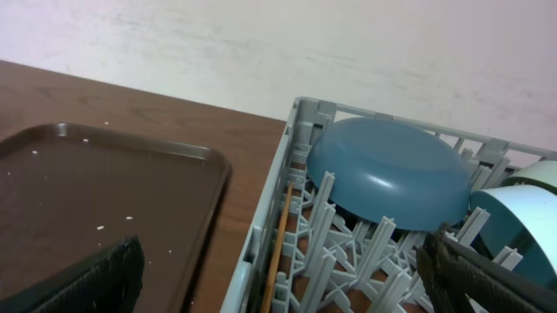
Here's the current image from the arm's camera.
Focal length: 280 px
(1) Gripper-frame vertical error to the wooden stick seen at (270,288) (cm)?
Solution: 13.8 cm down
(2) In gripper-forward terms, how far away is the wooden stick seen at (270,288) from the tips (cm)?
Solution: Approximately 10.5 cm
